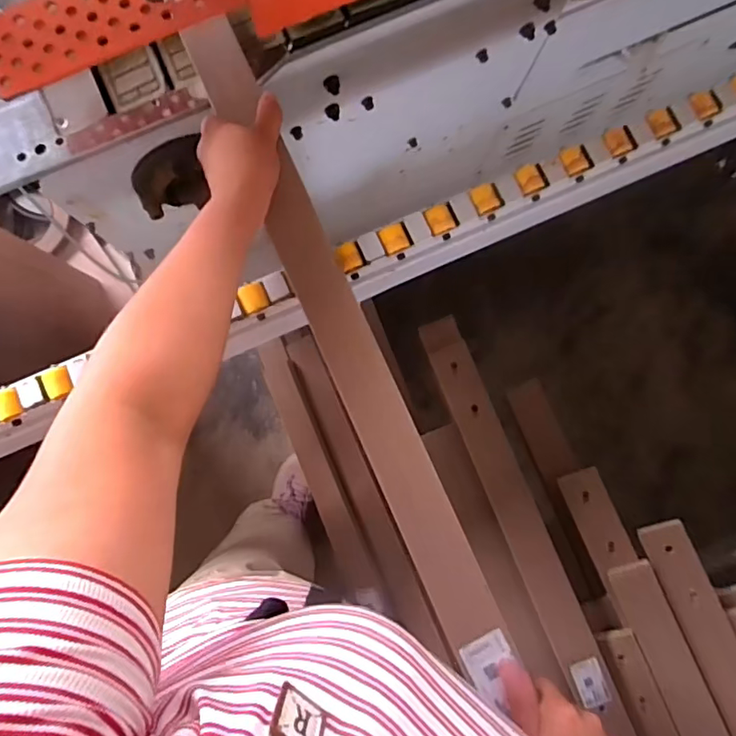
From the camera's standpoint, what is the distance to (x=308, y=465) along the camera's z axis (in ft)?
2.878

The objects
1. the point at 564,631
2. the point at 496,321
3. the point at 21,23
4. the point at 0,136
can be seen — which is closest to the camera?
the point at 21,23

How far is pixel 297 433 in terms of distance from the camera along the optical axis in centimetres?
87.8

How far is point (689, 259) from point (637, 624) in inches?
45.16

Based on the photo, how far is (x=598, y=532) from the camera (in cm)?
85.5

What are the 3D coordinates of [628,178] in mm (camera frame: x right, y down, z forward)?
(290, -214, 599)

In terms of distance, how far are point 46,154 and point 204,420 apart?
1.027m

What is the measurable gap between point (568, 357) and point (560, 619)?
3.086 feet

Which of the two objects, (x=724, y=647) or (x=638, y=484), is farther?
(x=638, y=484)

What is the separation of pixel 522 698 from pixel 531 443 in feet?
1.698

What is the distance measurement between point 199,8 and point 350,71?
222 mm

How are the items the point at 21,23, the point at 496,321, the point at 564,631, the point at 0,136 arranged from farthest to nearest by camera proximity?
the point at 496,321 → the point at 564,631 → the point at 0,136 → the point at 21,23

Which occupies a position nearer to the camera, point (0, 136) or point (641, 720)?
point (0, 136)

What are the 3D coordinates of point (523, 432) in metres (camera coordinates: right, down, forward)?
(0.265, 0.108, 0.933)

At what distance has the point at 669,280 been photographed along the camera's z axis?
156.1cm

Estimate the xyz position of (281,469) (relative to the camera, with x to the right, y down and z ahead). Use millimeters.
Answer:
(-225, 259, 1381)

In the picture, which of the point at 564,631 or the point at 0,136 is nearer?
the point at 0,136

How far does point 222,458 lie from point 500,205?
3.714 feet

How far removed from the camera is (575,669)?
823 mm

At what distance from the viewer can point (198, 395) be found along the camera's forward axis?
368 millimetres

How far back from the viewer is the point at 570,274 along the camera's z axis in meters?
1.544

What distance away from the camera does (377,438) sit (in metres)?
0.478

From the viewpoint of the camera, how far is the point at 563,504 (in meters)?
0.886
